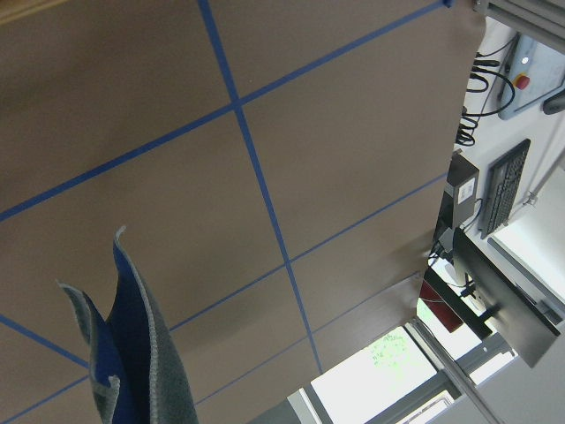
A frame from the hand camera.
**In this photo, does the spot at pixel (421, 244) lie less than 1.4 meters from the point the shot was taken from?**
Yes

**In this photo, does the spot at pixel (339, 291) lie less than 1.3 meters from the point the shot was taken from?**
Yes

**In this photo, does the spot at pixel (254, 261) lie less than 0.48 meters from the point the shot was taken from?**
No

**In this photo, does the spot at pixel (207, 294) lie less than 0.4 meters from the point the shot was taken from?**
No

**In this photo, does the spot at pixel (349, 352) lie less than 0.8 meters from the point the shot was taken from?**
No

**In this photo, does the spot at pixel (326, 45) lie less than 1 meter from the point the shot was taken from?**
Yes

